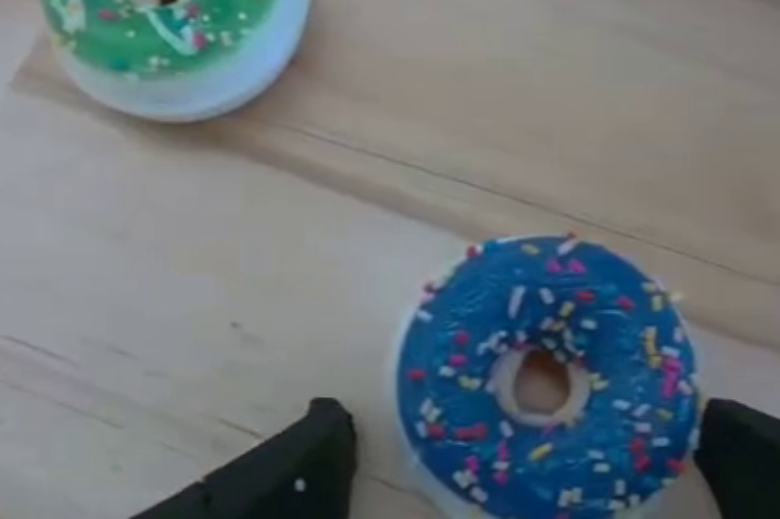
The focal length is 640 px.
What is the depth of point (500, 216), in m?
0.11
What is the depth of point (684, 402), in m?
0.09
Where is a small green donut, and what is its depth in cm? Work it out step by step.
Pixel: (149, 40)
Endpoints: (48, 19), (265, 19)
Size in the image = 265 - 48 = 217 px
Physical size: about 3.5 cm
Distance = focal length * physical size / size in the image = 640 * 3.5 / 217 = 10.3 cm
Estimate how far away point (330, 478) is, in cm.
9.0
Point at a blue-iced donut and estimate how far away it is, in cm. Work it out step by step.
Pixel: (537, 292)
Endpoints: (399, 395), (694, 370)
Size in the image = sqrt((694 - 399)^2 + (395 - 370)^2) = 296 px
Physical size: about 4.1 cm
Distance = focal length * physical size / size in the image = 640 * 4.1 / 296 = 8.9 cm
